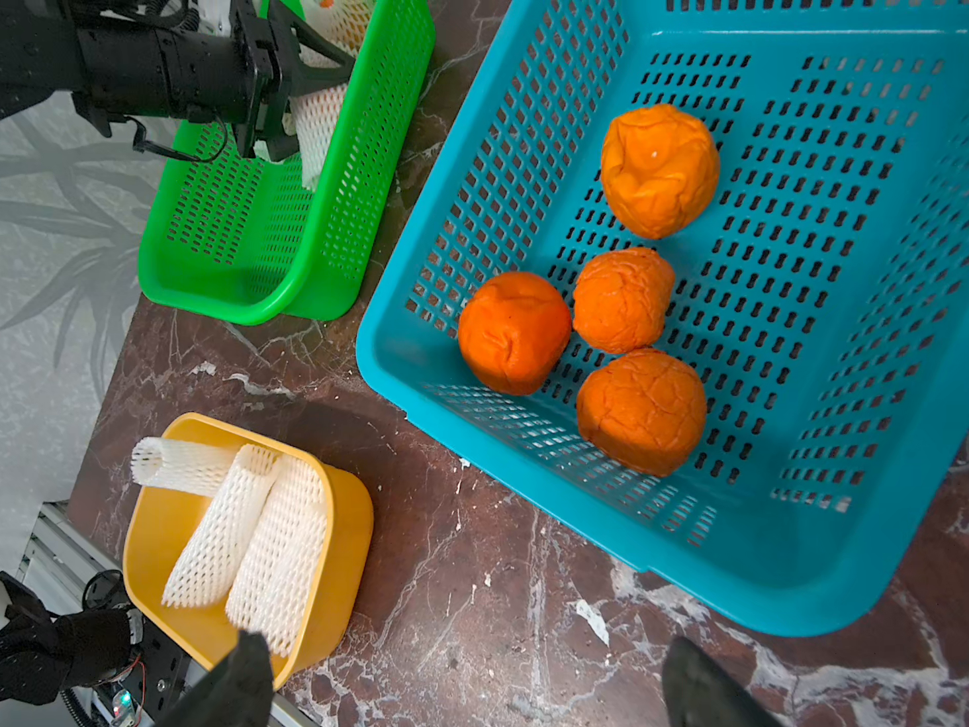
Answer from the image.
fingertip aim correction toward the blue basket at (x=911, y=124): 25 centimeters right and 10 centimeters up
the bright orange at (x=642, y=400) distance from fingertips: 17 centimeters
the blue basket approach depth from fingertips: 23 centimeters
